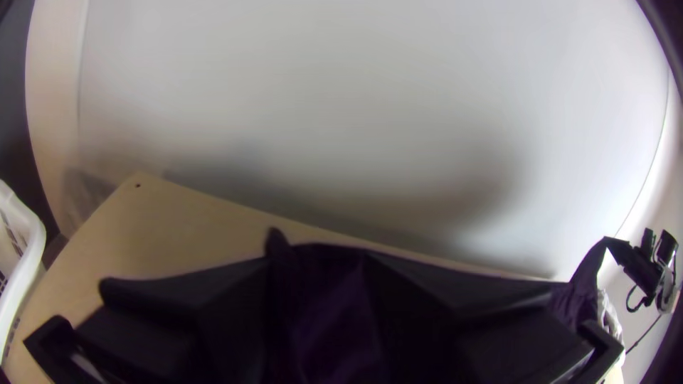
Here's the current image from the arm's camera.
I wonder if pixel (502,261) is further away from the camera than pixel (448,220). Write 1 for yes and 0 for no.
1
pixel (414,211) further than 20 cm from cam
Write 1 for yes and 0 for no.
1
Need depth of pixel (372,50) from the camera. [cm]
27.2 cm
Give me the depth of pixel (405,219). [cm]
41.4 cm
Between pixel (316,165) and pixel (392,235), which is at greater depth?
pixel (392,235)
